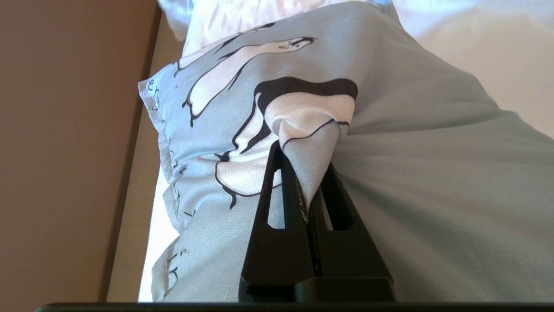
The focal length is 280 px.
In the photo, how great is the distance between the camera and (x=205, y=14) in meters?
0.810

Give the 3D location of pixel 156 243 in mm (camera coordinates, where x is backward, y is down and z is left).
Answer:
(-621, 192, 269)

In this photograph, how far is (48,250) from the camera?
3.736 ft

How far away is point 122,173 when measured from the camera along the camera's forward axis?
148.9 centimetres

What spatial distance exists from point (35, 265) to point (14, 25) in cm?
93.8

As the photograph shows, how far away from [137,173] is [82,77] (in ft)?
1.725

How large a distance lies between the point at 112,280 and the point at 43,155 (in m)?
0.664

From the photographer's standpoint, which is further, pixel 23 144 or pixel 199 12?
pixel 23 144

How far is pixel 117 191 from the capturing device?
145.5cm

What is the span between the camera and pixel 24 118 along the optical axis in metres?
1.090

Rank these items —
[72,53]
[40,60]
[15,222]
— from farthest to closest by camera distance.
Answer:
1. [72,53]
2. [40,60]
3. [15,222]

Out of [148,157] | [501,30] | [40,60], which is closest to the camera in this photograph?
[501,30]

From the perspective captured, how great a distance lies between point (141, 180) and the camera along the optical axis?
147.5 centimetres

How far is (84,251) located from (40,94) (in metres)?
0.706

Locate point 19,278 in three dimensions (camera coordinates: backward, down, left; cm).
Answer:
(-104.6, 45.5, 96.4)

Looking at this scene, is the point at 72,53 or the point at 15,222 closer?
the point at 15,222

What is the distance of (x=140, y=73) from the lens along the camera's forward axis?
1648mm

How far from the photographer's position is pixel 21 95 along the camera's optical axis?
42.87 inches

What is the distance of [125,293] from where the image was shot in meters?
1.312

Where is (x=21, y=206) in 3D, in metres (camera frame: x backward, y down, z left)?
(-1.062, 0.190, 0.972)

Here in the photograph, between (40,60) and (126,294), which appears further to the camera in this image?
(126,294)

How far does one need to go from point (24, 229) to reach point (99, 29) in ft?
3.249

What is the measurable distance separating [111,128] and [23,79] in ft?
1.325
